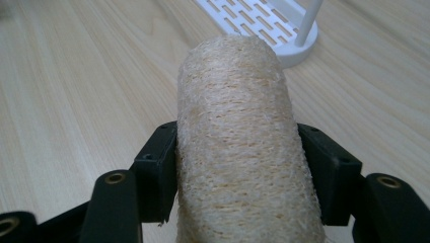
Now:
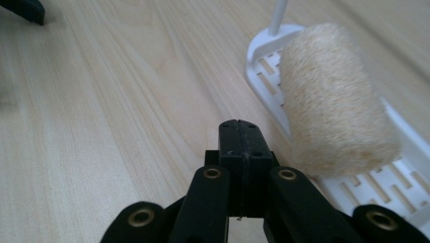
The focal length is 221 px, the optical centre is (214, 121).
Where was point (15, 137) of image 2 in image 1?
[13, 35]
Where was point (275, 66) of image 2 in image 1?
out of view
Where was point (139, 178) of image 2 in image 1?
[104, 49]
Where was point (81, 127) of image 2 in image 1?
[62, 25]
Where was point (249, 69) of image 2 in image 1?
out of view
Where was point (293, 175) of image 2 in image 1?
on the gripper
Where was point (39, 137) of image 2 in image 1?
[30, 34]
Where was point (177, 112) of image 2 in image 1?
[132, 12]
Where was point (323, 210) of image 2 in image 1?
on the gripper
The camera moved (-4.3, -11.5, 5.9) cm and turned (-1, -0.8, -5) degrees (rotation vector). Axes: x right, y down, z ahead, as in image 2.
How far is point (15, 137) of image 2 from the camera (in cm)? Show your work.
Match in image 1: (13, 35)
Lens distortion: small
With the camera's turn undone = (13, 35) rotated by (1, 0.8, 5) degrees = (25, 15)
Disparity in y = 15 - 137 = -122 px
Pixels from centre = 15 - 121 = -106 px
Depth = (focal length * move down - pixels from centre * move ahead) / disparity = (221 * (-11.5) - (-106) * 5.9) / (-122) = (-2541.5 - (-625.4)) / (-122) = -1916.1 / (-122) = 15.7 cm
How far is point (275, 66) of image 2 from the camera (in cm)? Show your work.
Match in image 1: out of view, so can't triangulate
Estimated depth ≈ 17.6 cm
